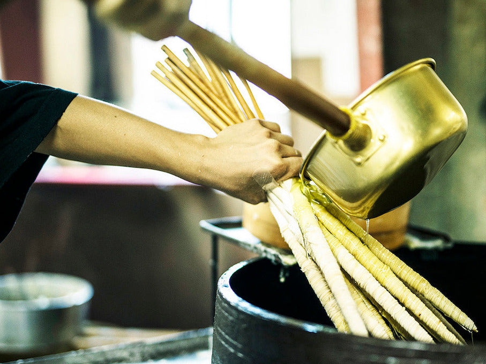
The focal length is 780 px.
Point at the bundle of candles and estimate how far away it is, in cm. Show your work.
Pixel: (325, 228)
Opposite edges: (162, 48), (452, 343)
Size in the image = √((452 - 162)² + (343 - 48)²) = 414 px
True size ≈ 41.3 cm
Depth = focal length × true size / size in the image = 780 × 41.3 / 414 = 77.8 cm
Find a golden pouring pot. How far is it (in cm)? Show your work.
Pixel: (363, 131)
Opposite edges: (177, 32), (444, 162)
Size in the image = √((444 - 177)² + (162 - 32)²) = 297 px
True size ≈ 26.5 cm
Depth = focal length × true size / size in the image = 780 × 26.5 / 297 = 69.6 cm
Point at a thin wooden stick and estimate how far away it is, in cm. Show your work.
Pixel: (197, 85)
Opposite edges: (162, 47), (234, 122)
Size in the image = √((234 - 162)² + (122 - 47)²) = 104 px
True size ≈ 11.4 cm
Depth = focal length × true size / size in the image = 780 × 11.4 / 104 = 85.5 cm
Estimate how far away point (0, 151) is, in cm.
78.4
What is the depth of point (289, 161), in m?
0.782
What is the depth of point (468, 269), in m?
0.947
